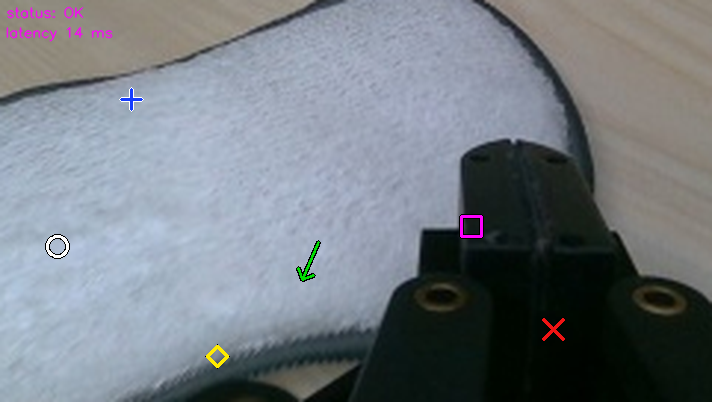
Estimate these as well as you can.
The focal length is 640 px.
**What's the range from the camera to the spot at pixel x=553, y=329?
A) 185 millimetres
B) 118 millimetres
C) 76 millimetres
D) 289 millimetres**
C) 76 millimetres

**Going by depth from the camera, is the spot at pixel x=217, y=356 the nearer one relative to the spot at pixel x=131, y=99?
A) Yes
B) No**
A) Yes

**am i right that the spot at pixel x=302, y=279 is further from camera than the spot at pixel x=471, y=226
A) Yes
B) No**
A) Yes

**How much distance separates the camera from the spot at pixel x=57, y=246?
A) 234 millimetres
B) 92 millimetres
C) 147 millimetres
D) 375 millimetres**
C) 147 millimetres

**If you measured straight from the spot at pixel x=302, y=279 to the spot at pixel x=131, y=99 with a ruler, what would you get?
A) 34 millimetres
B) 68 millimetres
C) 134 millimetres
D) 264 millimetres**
B) 68 millimetres

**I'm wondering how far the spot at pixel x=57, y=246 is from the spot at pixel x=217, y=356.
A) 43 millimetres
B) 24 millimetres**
A) 43 millimetres

